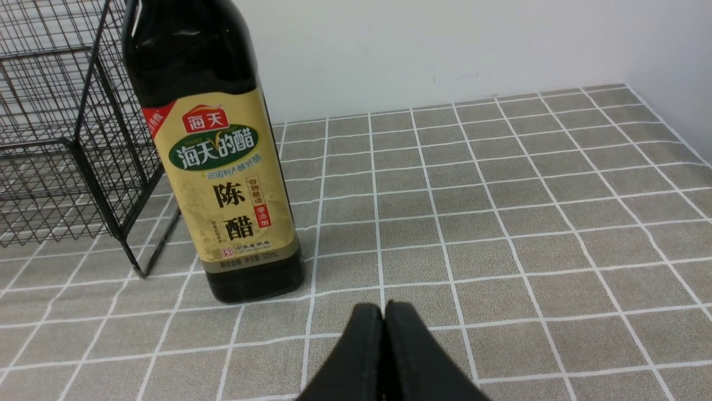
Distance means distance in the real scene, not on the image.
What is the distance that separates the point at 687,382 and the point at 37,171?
61.4cm

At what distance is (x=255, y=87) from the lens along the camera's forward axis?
11.45 inches

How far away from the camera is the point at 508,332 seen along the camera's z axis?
31.5 cm

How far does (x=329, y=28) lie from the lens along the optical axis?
52.8 centimetres

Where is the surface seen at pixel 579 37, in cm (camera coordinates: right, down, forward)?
(22.8, -18.5, 54.3)

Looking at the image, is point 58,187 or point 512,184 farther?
point 58,187

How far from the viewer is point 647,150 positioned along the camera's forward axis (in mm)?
457

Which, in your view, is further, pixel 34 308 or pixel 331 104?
pixel 331 104

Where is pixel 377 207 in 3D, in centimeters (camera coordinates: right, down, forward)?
(0.9, -0.2, 43.6)

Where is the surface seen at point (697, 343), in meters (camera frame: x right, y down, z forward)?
(0.191, 0.077, 0.293)

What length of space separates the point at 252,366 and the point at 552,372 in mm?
180

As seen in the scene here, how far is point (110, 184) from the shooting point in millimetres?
490

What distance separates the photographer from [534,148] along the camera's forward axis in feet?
1.584

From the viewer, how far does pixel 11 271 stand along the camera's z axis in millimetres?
430

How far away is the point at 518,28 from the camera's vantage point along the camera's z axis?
1.760 feet

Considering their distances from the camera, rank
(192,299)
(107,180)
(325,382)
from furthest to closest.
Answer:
(107,180) > (192,299) > (325,382)

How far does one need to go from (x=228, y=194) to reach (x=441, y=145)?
0.850ft

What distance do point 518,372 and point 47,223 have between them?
42.7 centimetres

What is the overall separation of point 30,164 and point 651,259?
0.628 metres

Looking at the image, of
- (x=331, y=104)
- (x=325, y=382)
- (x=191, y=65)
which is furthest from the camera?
(x=331, y=104)

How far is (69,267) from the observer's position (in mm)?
420

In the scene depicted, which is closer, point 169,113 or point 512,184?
point 169,113

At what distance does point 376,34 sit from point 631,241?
0.323 metres
